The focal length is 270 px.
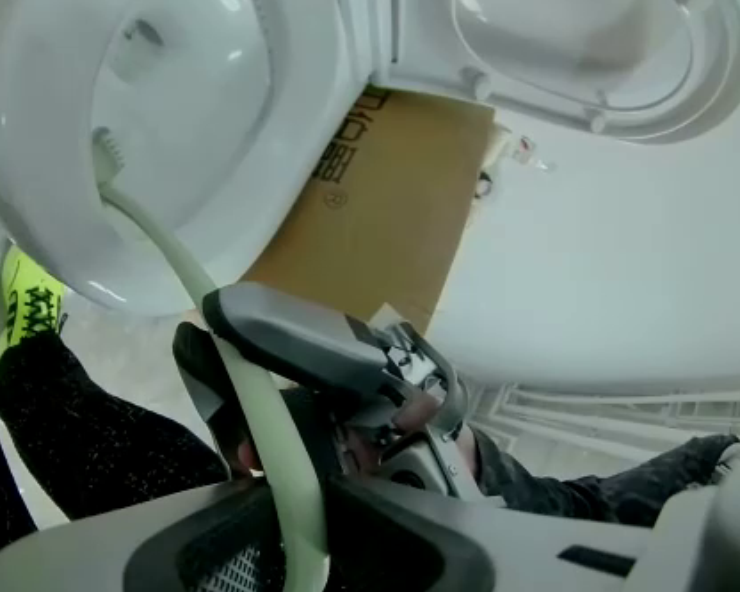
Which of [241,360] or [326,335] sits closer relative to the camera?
[241,360]

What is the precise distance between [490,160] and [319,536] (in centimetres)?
66.3

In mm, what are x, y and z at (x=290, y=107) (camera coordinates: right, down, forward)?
(-101, -281, 353)

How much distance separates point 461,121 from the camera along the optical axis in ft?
1.602

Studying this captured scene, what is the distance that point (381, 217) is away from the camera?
1.379ft

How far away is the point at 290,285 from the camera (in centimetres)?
39.3

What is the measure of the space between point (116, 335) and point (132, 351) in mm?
96

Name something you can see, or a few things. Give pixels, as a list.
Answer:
- lid (593, 8)

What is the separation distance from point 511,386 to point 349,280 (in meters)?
3.801

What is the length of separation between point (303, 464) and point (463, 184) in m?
0.482

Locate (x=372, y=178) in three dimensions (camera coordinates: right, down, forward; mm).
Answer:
(9, -190, 435)

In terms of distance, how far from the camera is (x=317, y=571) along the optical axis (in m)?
0.068

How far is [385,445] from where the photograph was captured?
16.2cm

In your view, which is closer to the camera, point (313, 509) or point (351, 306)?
point (313, 509)

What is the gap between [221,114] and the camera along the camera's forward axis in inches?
13.33

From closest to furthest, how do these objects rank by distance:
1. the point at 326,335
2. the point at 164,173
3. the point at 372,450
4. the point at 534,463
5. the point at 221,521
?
the point at 221,521 → the point at 326,335 → the point at 372,450 → the point at 164,173 → the point at 534,463

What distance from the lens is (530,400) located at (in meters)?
3.008

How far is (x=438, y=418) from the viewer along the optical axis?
6.07 inches
